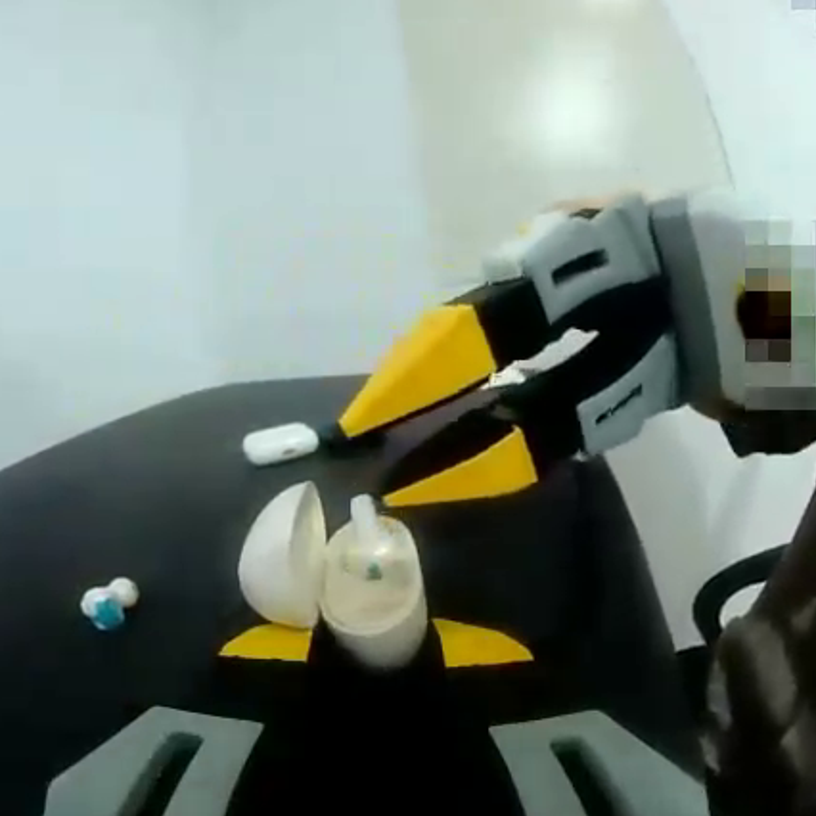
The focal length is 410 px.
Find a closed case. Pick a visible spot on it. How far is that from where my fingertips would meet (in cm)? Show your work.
Where the fingertips would meet: pixel (368, 587), depth: about 12.4 cm
Closed case: pixel (280, 443), depth: about 30.1 cm
Ahead = object depth - fingertip depth = 30.1 - 12.4 = 17.7 cm
Right of the fingertips: about -7.0 cm
Down from the fingertips: about -4.1 cm
Distance = sqrt(ahead^2 + right^2 + down^2) = sqrt(17.7^2 + (-7.0)^2 + (-4.1)^2) = 19.5 cm
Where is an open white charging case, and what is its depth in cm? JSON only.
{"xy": [370, 590], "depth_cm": 9.3}
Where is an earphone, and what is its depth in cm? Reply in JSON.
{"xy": [366, 521], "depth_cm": 11.1}
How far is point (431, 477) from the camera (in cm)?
11.7
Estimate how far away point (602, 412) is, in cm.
12.1
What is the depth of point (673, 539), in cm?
61.1
